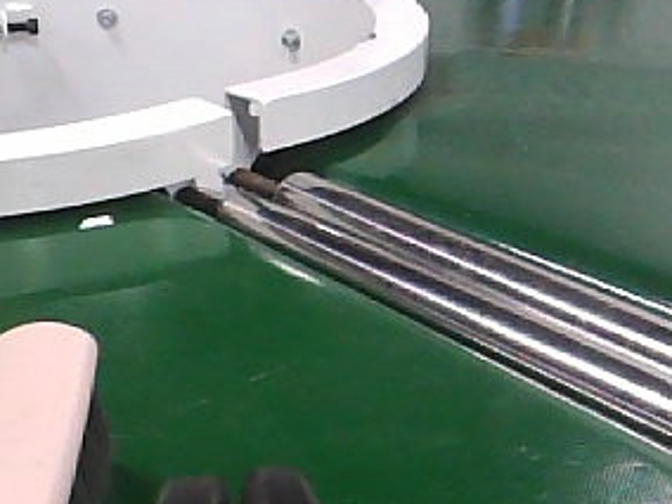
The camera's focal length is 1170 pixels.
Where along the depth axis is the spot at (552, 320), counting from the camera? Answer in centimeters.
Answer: About 51.9 cm
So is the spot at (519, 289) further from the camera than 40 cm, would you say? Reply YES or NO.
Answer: YES
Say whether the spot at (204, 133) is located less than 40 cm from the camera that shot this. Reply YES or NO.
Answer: NO
